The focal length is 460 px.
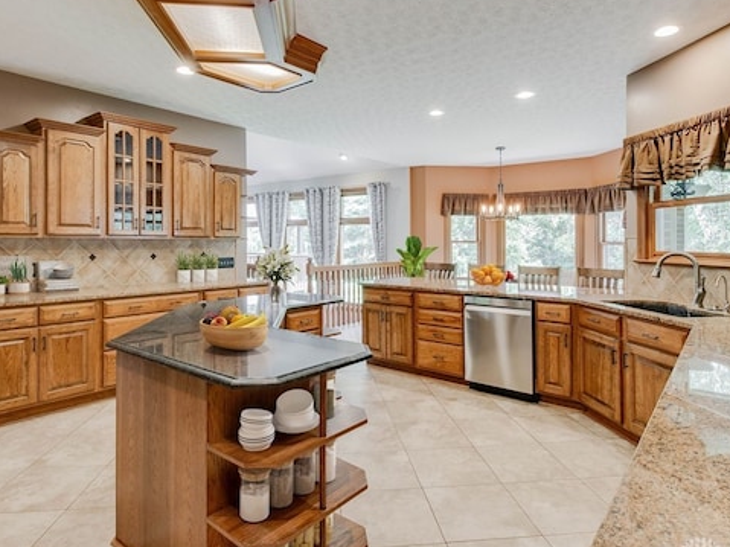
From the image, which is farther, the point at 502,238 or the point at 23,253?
the point at 502,238

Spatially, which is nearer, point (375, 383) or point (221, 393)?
point (221, 393)

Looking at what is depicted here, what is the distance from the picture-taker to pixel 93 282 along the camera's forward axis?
4.32m

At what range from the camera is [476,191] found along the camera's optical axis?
8268mm

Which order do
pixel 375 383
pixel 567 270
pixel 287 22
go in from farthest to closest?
1. pixel 567 270
2. pixel 375 383
3. pixel 287 22

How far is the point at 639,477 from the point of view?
947 millimetres

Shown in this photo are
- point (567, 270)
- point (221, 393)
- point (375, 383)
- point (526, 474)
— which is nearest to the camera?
point (221, 393)

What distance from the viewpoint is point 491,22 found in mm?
2855

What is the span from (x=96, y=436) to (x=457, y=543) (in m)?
2.56

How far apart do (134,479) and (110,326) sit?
2290 millimetres

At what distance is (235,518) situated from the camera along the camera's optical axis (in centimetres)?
156

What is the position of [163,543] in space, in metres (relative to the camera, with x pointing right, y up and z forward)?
(-0.76, -1.02, 1.77)

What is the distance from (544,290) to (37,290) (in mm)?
4513

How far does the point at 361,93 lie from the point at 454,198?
168 inches

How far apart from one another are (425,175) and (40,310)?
6217 millimetres

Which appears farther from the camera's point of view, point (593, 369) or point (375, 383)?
point (375, 383)

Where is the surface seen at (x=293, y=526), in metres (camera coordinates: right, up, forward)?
(-0.24, -0.84, 1.56)

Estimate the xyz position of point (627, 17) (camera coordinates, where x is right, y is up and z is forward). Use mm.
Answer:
(1631, 1597, 2798)

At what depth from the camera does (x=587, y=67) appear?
11.9 feet

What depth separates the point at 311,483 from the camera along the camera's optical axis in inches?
68.4

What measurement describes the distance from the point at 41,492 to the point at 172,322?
4.05 ft

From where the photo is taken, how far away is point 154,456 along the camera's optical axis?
1793 mm

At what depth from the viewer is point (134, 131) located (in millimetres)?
4187
